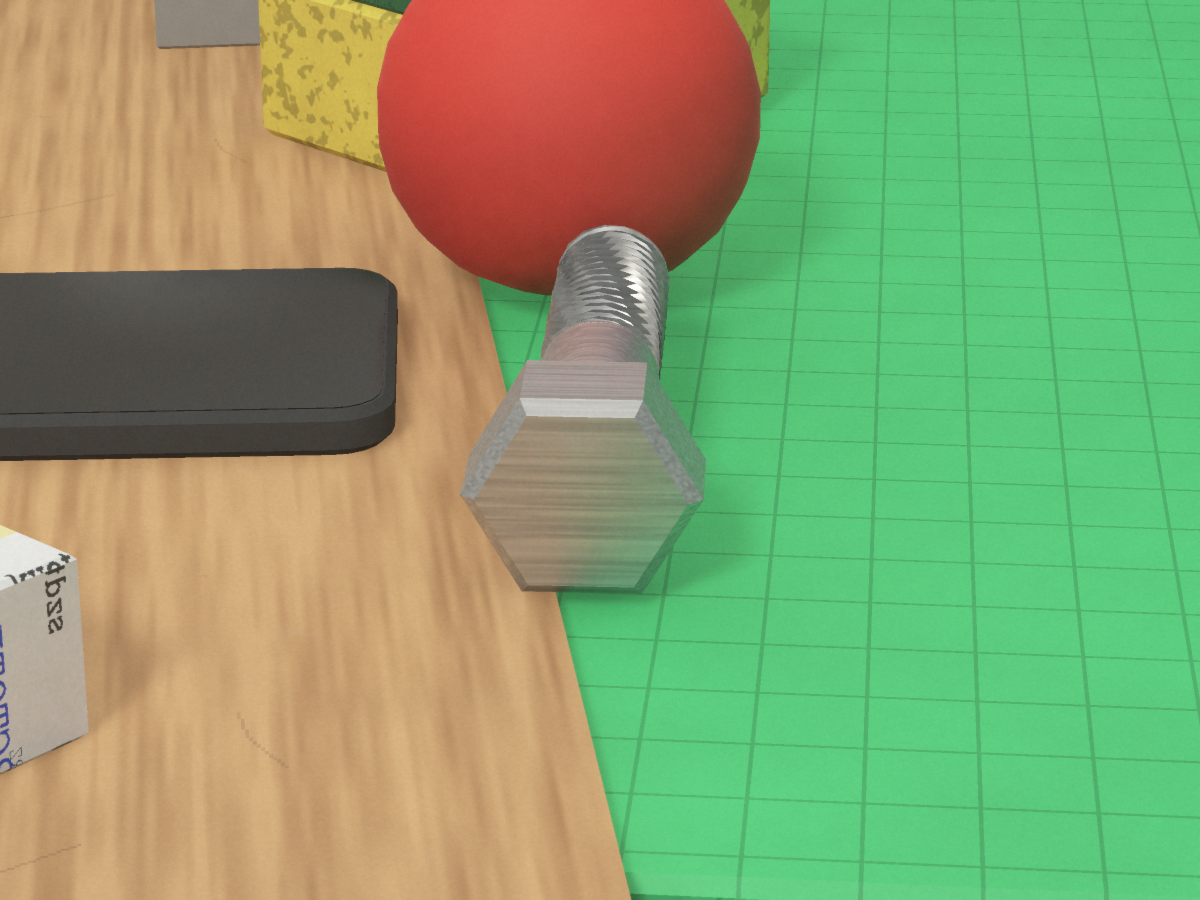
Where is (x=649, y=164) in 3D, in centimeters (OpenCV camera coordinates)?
(0.9, -5.0, 58.4)

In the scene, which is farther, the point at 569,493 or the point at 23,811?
the point at 569,493

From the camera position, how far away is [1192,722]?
46.8cm

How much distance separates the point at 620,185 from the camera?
1.915 feet

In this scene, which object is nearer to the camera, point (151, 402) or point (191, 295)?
point (151, 402)

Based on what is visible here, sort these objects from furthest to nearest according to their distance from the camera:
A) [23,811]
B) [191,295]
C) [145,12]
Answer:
[145,12] → [191,295] → [23,811]

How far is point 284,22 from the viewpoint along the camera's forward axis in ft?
2.27

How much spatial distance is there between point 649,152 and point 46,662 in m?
0.18

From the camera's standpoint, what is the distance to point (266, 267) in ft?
2.07

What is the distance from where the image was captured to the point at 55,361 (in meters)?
0.56

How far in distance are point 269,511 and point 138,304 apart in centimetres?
7.7

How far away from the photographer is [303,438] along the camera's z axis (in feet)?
1.79

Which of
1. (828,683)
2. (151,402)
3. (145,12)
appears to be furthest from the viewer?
(145,12)

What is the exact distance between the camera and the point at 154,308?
588mm

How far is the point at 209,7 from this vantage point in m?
0.76

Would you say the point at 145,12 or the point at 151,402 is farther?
the point at 145,12

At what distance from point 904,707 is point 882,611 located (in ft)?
0.10

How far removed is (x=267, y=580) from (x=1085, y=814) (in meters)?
0.13

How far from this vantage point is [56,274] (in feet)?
1.98

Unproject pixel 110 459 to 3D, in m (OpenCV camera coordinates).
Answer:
(-0.080, 0.002, 0.547)

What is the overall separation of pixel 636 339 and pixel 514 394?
0.139 ft

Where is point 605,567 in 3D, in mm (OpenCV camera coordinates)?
(1, 17, 497)

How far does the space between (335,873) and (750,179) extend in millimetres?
293
